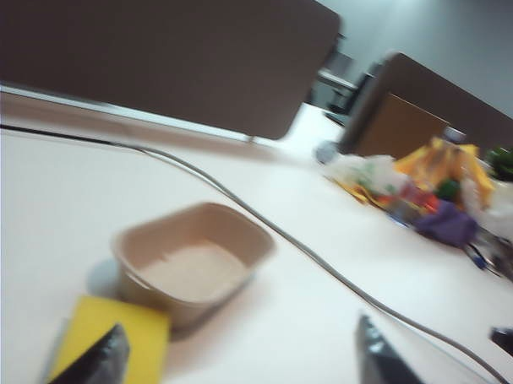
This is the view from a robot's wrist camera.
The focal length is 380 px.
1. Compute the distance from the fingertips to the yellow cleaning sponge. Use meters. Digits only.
0.21
